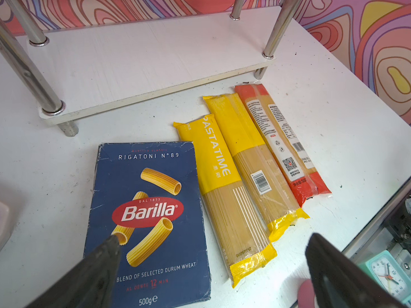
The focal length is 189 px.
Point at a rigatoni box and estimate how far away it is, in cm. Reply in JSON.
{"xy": [150, 207], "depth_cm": 25.0}
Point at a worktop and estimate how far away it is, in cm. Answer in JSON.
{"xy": [28, 164], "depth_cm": 31.0}
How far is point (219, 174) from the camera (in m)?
0.339
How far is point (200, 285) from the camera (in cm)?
21.8
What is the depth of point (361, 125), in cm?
51.9
